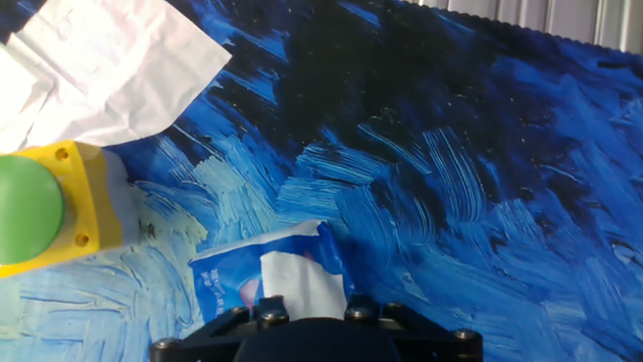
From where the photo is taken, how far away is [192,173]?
33.7 centimetres

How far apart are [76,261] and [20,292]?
0.045 metres

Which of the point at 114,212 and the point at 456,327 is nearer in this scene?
the point at 114,212

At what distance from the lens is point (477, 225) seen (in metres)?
0.334

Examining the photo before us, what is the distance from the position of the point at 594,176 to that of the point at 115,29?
1.236 feet

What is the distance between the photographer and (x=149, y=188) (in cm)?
33.6

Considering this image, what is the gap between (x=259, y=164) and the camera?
13.33 inches

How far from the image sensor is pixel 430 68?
34.7 cm

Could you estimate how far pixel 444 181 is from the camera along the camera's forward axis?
13.28 inches

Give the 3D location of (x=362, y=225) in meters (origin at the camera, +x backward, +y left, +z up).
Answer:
(-0.333, -0.028, -0.036)

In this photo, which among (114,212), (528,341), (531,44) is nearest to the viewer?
(114,212)

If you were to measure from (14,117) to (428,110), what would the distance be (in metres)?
0.308

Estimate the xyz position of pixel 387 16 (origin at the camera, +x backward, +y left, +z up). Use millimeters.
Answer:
(-351, -48, 124)

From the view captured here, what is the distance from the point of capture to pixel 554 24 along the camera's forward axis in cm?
35.3

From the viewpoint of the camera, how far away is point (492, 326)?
32.7 cm

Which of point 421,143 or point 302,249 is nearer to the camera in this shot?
point 302,249

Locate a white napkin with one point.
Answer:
[300, 284]

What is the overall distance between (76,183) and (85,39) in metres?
0.137
